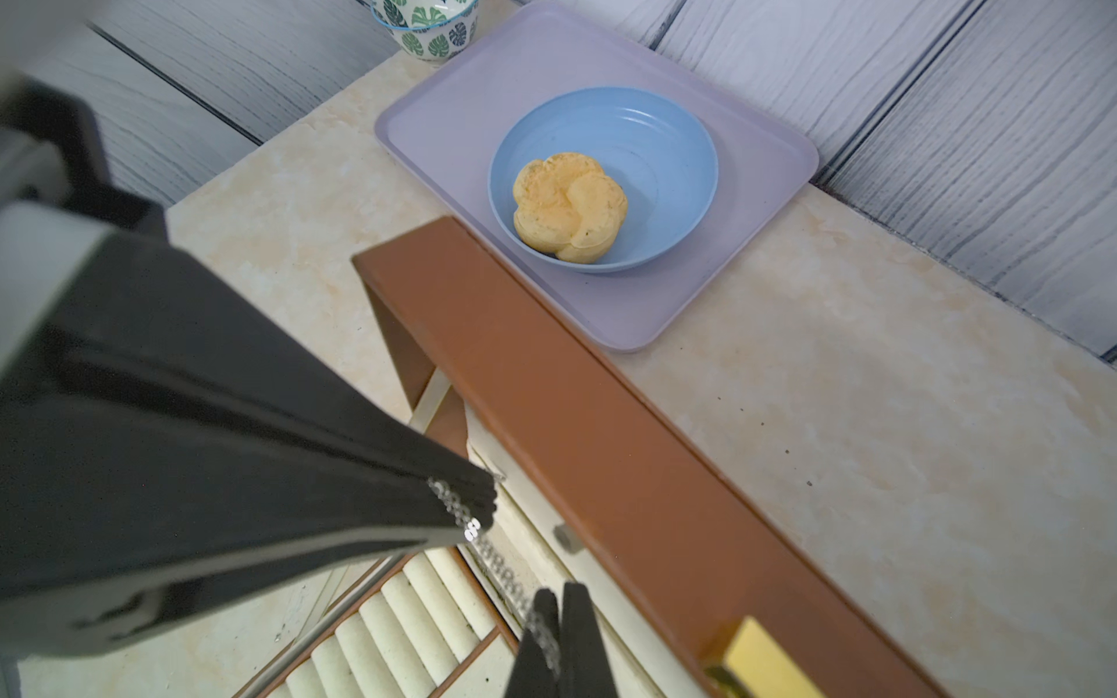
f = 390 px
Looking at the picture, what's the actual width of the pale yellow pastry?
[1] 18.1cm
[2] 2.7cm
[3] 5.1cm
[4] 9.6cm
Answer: 4
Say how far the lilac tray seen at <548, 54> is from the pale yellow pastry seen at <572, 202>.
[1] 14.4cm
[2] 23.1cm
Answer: 2
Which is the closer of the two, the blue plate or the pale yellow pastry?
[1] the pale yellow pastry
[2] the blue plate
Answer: 1
